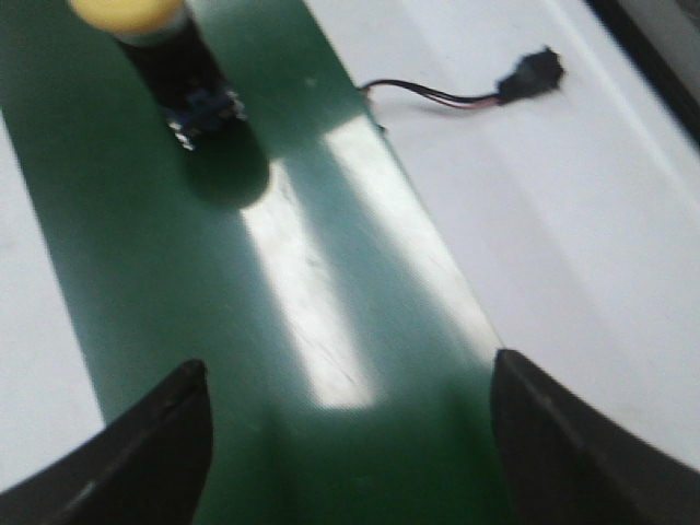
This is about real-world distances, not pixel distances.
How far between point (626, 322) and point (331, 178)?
17.2 centimetres

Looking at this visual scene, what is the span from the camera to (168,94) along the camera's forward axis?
0.639 feet

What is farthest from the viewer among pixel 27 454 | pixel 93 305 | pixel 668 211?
pixel 668 211

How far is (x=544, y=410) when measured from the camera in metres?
0.090

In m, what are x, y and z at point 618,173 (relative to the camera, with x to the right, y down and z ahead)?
(0.153, -0.043, 0.305)

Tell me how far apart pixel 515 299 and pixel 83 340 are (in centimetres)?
20.0

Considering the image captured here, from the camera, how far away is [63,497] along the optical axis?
6.8 cm

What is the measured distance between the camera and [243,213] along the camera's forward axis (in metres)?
0.220

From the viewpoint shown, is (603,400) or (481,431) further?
(603,400)

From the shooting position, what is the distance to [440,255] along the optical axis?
0.704 feet

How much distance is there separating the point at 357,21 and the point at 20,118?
0.192 m

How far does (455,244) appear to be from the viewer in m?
0.284

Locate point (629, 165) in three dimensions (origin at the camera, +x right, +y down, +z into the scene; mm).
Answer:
(160, -47, 307)

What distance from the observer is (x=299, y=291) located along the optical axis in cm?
21.0

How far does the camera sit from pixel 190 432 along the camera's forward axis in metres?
0.101

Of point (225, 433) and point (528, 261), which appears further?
point (528, 261)

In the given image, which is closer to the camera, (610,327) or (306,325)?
(306,325)

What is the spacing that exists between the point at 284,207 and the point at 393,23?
17.1 centimetres

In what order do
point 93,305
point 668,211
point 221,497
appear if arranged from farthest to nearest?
point 668,211
point 93,305
point 221,497

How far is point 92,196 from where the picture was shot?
0.224 meters

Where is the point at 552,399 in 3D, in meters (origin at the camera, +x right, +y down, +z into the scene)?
(0.035, 0.025, 0.092)

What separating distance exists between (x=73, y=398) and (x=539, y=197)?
263 mm
